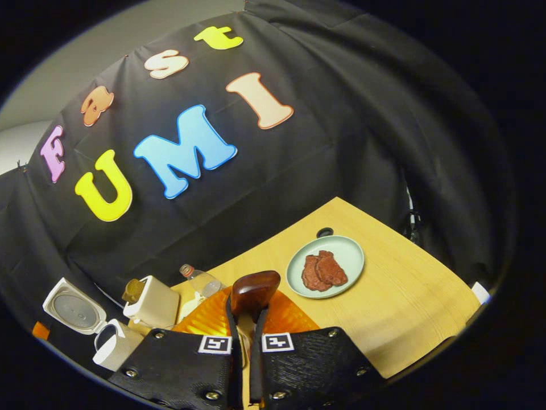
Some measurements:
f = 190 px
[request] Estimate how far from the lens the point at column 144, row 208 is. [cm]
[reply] 64.4 centimetres.
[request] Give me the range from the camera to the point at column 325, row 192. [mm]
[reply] 763 millimetres.
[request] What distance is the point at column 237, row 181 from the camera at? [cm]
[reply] 69.5 centimetres.
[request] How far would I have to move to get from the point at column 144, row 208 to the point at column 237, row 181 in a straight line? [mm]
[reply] 426 millimetres.
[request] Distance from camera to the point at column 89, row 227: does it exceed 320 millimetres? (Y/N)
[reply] Y.
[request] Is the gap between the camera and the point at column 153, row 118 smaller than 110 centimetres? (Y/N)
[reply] Y.
